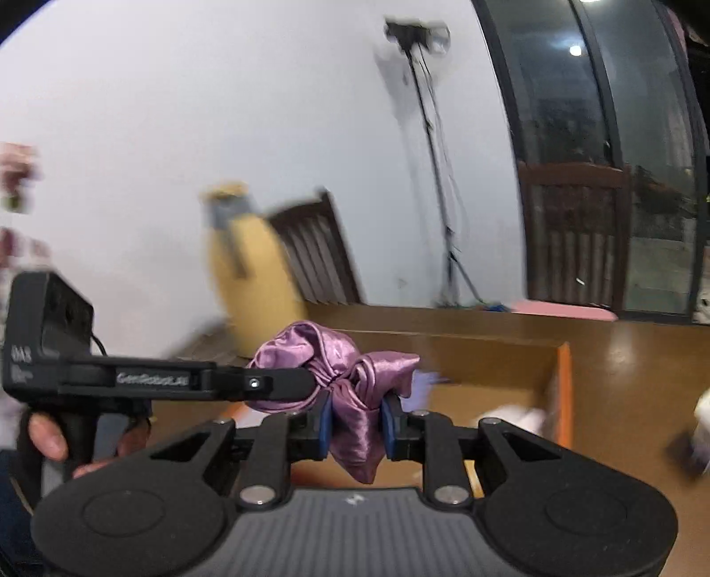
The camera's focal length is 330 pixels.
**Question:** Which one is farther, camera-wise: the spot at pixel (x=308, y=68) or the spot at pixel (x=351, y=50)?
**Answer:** the spot at pixel (x=351, y=50)

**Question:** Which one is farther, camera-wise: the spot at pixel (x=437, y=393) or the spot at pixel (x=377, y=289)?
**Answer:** the spot at pixel (x=377, y=289)

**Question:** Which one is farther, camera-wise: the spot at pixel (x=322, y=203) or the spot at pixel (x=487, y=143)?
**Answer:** the spot at pixel (x=487, y=143)

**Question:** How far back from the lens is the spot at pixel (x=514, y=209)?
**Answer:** 1.6 metres

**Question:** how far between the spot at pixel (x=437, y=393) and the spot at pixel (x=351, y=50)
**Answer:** 1.6 metres

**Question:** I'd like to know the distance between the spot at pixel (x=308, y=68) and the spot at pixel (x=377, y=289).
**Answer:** 1.0 metres

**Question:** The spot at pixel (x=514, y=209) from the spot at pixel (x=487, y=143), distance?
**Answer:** 0.4 metres

